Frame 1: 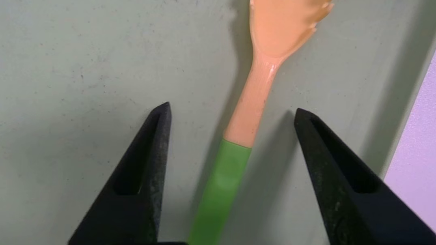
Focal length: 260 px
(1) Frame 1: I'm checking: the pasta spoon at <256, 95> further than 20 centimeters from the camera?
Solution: no
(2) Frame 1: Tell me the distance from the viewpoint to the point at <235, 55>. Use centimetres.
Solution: 12.5 centimeters
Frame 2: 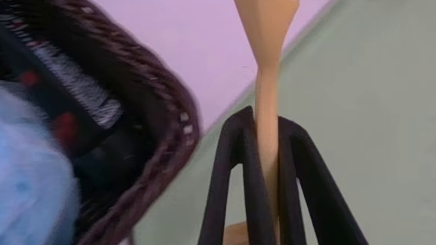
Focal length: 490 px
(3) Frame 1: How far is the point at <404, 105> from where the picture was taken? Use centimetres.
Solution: 13.2 centimeters
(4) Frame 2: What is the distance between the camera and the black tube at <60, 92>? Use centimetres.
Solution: 29.0 centimeters
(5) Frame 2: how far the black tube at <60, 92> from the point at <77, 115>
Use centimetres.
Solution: 1.7 centimeters
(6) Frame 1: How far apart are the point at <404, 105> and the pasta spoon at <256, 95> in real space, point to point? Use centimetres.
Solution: 7.9 centimeters
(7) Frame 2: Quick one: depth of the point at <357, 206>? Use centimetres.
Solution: 32.9 centimeters
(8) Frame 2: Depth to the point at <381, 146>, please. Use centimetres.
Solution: 34.1 centimeters
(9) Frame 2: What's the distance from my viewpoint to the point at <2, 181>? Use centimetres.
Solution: 25.8 centimeters
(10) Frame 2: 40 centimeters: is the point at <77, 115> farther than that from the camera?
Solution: no
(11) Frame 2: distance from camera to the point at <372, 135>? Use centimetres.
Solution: 34.4 centimeters
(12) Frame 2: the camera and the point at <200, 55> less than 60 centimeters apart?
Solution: yes
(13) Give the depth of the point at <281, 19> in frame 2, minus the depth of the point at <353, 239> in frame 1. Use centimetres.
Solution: 4.1 centimeters
